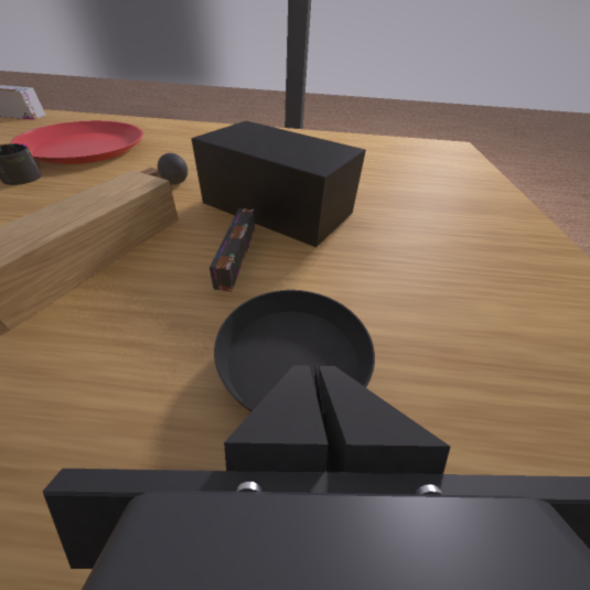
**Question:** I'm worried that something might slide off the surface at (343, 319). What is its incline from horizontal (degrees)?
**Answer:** Approx. 72°.

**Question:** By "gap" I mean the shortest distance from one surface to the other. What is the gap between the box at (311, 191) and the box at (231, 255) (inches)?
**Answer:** Approx. 0.5 in.

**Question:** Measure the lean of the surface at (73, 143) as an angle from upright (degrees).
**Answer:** Approx. 90°.

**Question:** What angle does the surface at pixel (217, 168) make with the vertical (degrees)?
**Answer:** Approx. 0°.

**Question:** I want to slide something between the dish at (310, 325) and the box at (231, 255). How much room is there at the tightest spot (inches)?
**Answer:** Approx. 1.5 in.

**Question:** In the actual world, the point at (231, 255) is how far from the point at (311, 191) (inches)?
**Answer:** Approx. 4.0 in.

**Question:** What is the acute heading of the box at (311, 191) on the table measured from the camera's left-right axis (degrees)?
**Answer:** Approx. 32°.

